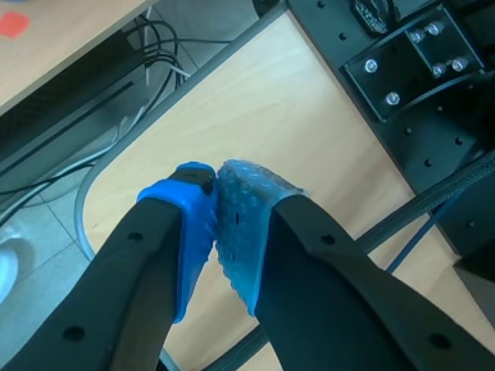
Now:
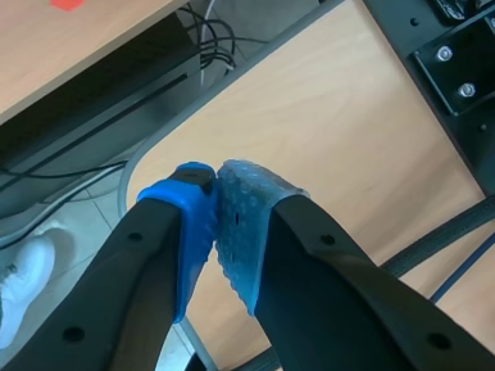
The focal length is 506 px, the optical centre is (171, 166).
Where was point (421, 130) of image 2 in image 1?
[354, 136]
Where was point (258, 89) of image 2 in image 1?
[202, 106]
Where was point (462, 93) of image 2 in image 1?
[388, 101]
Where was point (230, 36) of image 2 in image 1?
[173, 38]
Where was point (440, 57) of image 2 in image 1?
[367, 69]
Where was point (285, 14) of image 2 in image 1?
[225, 9]
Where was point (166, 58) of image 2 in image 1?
[111, 70]
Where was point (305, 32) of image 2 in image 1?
[243, 50]
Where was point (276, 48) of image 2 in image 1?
[217, 65]
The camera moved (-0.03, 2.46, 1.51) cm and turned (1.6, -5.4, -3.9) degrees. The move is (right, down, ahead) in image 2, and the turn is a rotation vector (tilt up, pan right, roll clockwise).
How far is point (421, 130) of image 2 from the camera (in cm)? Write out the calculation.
Same point in image 1: (354, 136)
Lens distortion: small
With the camera's turn undone = (354, 136) rotated by (-1.6, 5.4, 3.9) degrees = (411, 164)
Parallax in y = 164 − 130 = 34 px
Pixels from centre = 164 − 166 = -2 px
Depth = (focal length × move down − pixels from centre × move ahead) ÷ parallax = (506 × 2.46 − (-2) × 1.51) ÷ 34 = (1244.76 − (-3.02)) ÷ 34 = 1247.78 ÷ 34 = 36.7 cm
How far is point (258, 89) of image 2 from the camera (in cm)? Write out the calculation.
Same point in image 1: (202, 106)
Lens distortion: small
With the camera's turn undone = (202, 106) rotated by (-1.6, 5.4, 3.9) degrees = (254, 124)
Parallax in y = 124 − 89 = 35 px
Pixels from centre = 124 − 166 = -42 px
Depth = (focal length × move down − pixels from centre × move ahead) ÷ parallax = (506 × 2.46 − (-42) × 1.51) ÷ 35 = (1244.76 − (-63.42)) ÷ 35 = 1308.18 ÷ 35 = 37.4 cm
